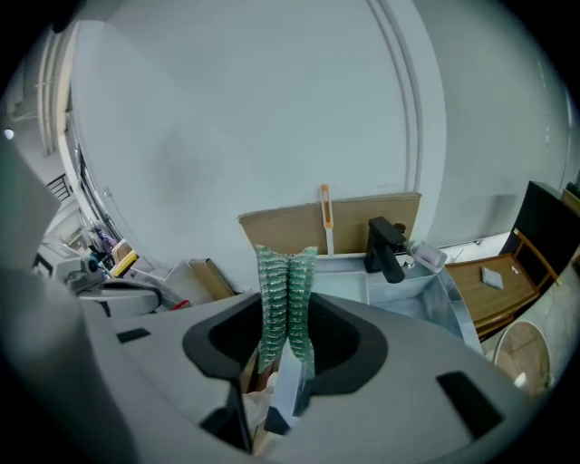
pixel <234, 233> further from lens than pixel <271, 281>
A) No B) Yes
B)

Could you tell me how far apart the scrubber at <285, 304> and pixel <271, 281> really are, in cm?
2.1 cm

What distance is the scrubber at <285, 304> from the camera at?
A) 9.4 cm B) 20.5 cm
A)

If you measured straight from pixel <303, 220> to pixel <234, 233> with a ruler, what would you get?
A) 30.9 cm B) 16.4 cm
A)

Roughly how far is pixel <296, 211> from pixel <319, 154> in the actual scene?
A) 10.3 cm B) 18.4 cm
B)

